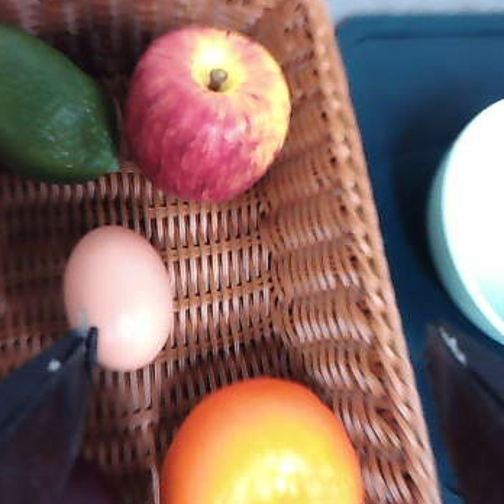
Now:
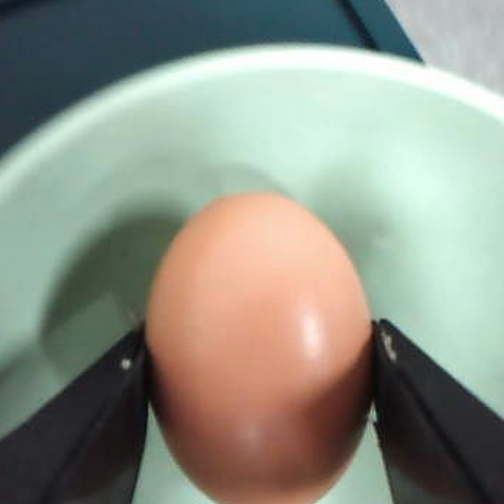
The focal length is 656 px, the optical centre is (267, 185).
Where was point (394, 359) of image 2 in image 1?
on the gripper
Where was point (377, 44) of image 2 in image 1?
out of view
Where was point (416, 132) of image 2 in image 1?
out of view
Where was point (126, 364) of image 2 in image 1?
on the gripper
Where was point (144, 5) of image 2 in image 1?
[485, 54]
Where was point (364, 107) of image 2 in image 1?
out of view
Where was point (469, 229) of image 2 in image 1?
out of view
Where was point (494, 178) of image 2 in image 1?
out of view
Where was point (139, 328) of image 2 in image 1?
on the gripper
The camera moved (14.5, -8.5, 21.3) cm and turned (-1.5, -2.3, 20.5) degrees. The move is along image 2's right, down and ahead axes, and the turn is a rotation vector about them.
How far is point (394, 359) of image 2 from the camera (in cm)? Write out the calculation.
In image 1: it moves with the camera, so can't triangulate
Depth by eye ≈ 10.9 cm
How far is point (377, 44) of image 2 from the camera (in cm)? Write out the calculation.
In image 1: out of view, so can't triangulate
Depth by eye ≈ 18.8 cm
